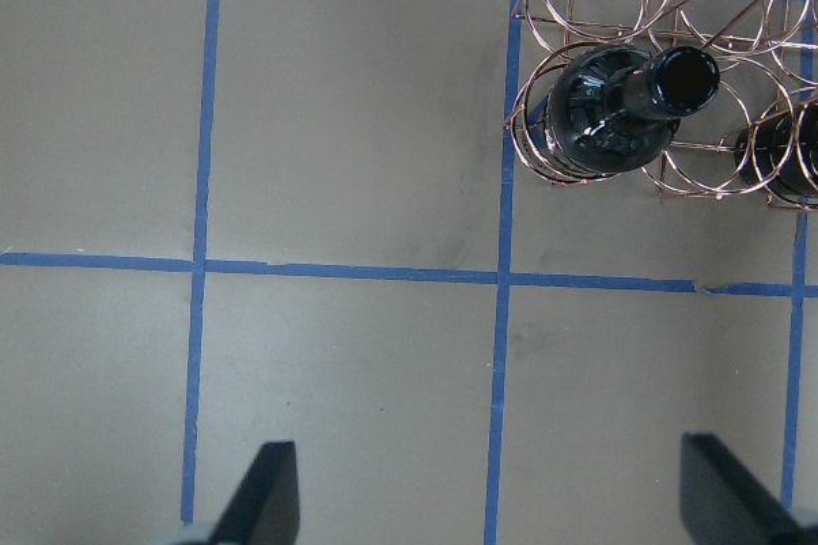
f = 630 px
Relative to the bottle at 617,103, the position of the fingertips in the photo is lower.
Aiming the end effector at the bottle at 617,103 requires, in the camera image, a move up.
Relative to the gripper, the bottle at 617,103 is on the right.
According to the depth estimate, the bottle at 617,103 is 30.5 centimetres from the camera.
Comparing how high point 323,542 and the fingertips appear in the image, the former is lower.
